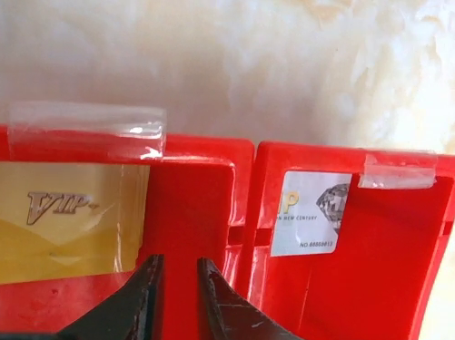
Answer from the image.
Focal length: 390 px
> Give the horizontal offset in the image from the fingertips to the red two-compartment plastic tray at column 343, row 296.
Best guess: 10.3 centimeters to the right.
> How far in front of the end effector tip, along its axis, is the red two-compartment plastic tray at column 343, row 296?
Roughly 3.8 centimeters.
